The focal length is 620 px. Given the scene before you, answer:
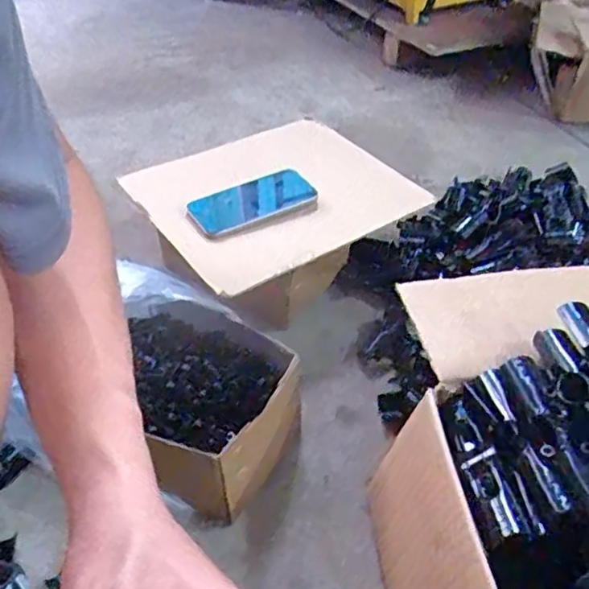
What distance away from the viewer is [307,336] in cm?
76.6

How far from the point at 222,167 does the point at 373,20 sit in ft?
2.672

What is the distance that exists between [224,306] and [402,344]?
200mm

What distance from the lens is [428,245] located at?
810 mm

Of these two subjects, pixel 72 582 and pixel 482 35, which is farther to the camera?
pixel 482 35

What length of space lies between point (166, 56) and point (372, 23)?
0.495 m

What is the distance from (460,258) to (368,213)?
14.3cm

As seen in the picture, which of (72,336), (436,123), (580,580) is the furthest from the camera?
(436,123)

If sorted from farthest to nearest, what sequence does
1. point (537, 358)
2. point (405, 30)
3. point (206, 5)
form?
point (206, 5) → point (405, 30) → point (537, 358)

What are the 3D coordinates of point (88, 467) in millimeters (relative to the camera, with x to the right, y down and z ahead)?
(-97, 82, 292)

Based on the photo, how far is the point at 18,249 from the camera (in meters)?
0.274

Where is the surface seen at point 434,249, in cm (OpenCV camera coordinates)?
(18.2, -5.8, 80.3)

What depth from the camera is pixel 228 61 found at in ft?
4.496

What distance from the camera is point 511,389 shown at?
458 millimetres

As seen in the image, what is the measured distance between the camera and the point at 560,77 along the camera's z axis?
113.1 centimetres

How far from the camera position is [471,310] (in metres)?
0.564

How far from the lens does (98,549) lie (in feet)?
0.871

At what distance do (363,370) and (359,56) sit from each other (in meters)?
0.946

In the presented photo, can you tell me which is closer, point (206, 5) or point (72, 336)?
point (72, 336)

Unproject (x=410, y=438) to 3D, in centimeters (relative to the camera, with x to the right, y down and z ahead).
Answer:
(9.7, 12.0, 51.5)

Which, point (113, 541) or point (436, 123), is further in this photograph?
point (436, 123)

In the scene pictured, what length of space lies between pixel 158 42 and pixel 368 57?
578 millimetres

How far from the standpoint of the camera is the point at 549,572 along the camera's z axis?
0.382 metres
